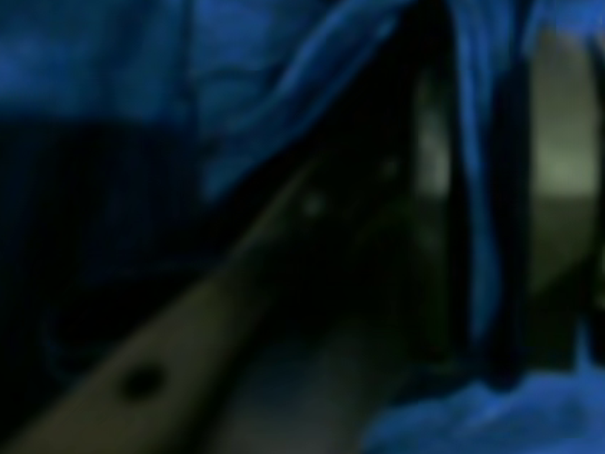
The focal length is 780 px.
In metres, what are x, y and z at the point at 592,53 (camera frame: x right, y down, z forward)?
(0.038, -0.023, 0.098)

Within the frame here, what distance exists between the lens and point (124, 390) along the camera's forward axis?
7.2cm

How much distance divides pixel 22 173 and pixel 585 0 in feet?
0.397

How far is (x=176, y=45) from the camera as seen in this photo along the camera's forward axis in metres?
0.156

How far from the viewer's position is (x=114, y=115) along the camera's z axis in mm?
158

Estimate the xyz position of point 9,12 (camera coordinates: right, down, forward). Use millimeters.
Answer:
(-49, -39, 153)

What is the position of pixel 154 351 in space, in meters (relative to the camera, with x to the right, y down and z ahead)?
(-0.012, 0.010, 0.075)

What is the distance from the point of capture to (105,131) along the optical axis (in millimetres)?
159

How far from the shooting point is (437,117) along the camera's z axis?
3.85 inches

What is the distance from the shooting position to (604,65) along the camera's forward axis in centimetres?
9.6

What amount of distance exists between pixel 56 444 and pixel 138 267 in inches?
3.77

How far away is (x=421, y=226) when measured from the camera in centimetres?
9.3

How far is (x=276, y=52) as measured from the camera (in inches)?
6.18

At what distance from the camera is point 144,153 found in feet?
0.525
